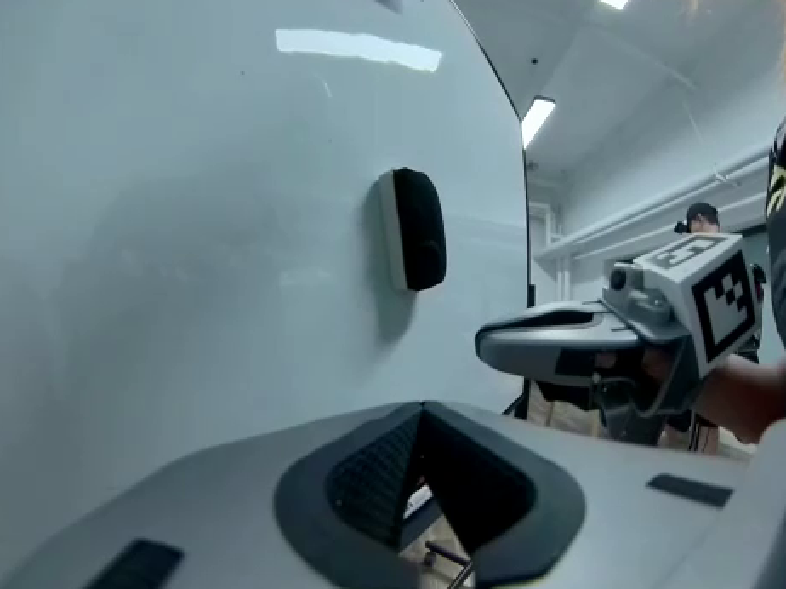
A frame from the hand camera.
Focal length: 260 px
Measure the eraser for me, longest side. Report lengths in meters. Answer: 0.104 metres
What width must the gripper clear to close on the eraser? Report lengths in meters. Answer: 0.050 metres
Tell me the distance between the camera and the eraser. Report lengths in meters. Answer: 0.203 metres
